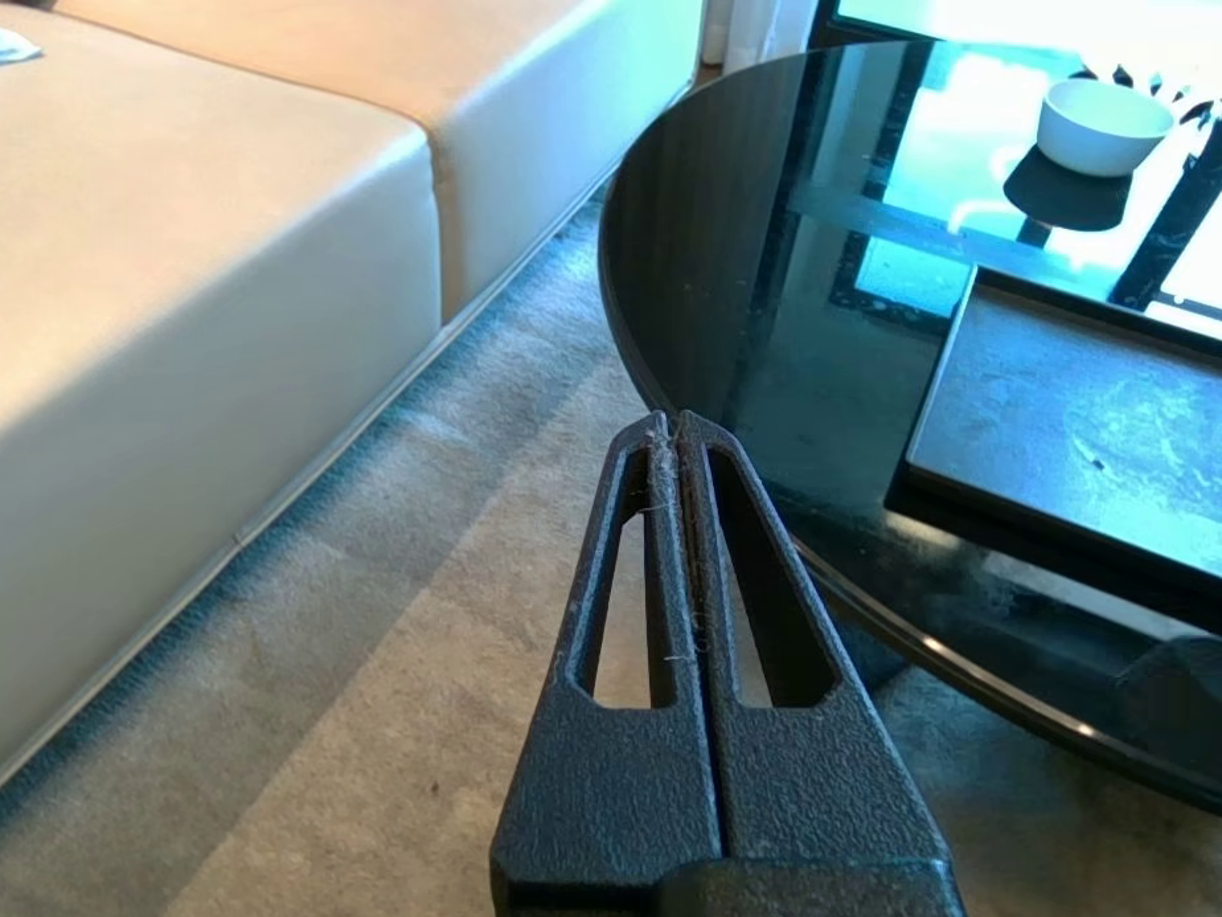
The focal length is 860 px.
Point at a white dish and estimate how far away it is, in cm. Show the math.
Pixel: (1106, 123)
Opposite edges: (1041, 114), (1157, 143)
Apparent size = sqrt((1157 - 1041)^2 + (143 - 114)^2) = 120 px
Real size ≈ 10.3 cm
Depth = focal length * real size / apparent size = 860 * 10.3 / 120 = 73.8 cm
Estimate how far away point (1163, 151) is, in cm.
84.7
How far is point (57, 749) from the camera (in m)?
0.824
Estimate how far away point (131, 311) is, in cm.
61.2
